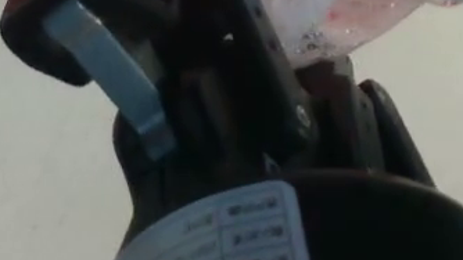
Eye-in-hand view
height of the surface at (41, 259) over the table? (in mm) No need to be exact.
about 0 mm
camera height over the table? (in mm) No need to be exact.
about 392 mm
